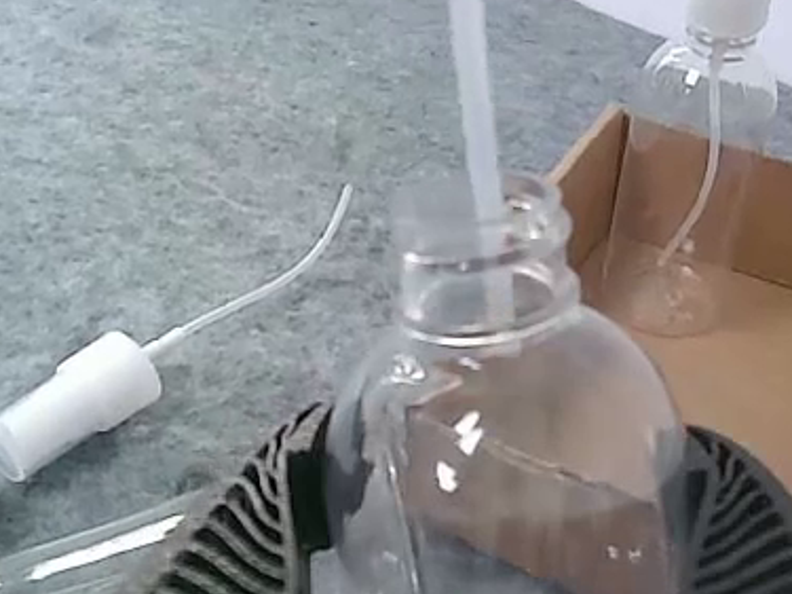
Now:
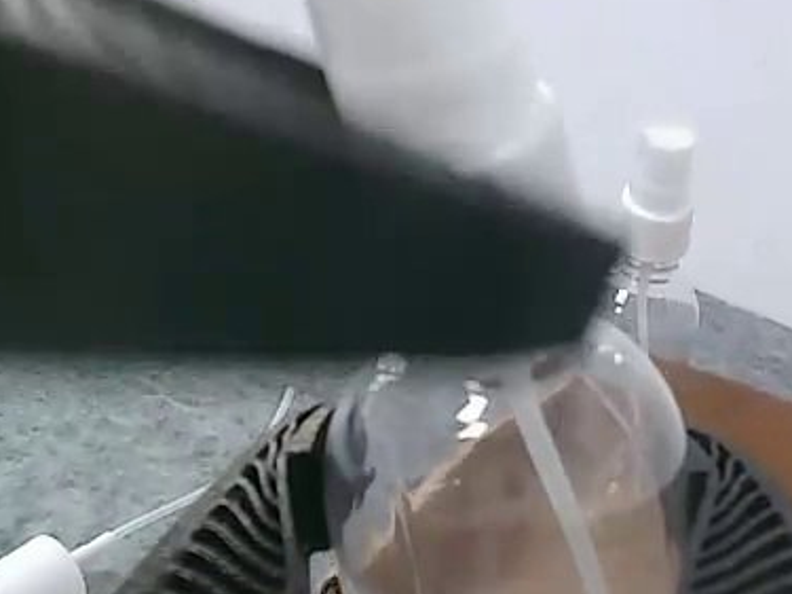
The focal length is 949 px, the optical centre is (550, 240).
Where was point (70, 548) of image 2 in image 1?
[143, 343]
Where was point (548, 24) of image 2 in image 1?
out of view
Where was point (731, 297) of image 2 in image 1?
out of view
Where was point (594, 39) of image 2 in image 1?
out of view
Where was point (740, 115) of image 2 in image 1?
out of view
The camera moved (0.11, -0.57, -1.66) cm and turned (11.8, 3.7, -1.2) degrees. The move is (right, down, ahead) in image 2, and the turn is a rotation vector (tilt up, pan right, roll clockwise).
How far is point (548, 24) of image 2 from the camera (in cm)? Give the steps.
Match in image 1: out of view, so can't triangulate
Depth ~ 52.9 cm
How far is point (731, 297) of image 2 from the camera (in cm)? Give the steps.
Match in image 1: out of view, so can't triangulate
Depth ~ 52.0 cm
